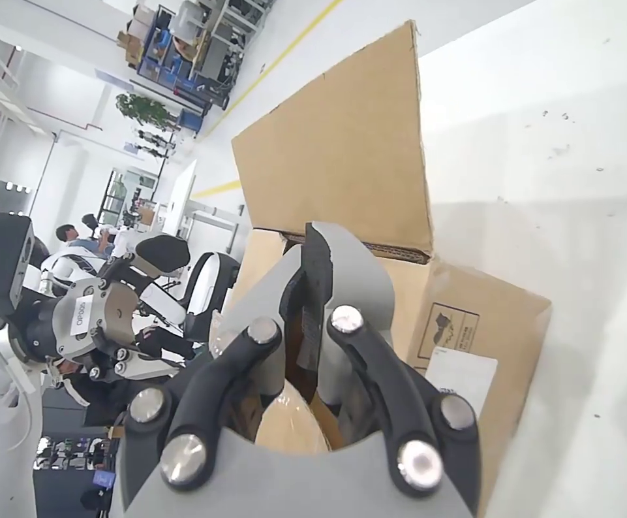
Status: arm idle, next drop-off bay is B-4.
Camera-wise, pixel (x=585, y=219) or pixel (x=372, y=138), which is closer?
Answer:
pixel (x=372, y=138)
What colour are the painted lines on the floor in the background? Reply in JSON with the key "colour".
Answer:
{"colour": "yellow"}
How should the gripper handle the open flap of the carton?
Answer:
Grip the flap lightly near its edge and move it slowly so that it doesn't tear or crease.
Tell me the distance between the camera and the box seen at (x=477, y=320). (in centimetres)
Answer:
19.9
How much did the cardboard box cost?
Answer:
The photo can't show what the cardboard box cost.
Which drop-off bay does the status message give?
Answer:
The next drop-off bay is B-4.
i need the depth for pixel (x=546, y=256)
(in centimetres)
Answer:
26.2
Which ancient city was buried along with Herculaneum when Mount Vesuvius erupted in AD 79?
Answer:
Pompeii
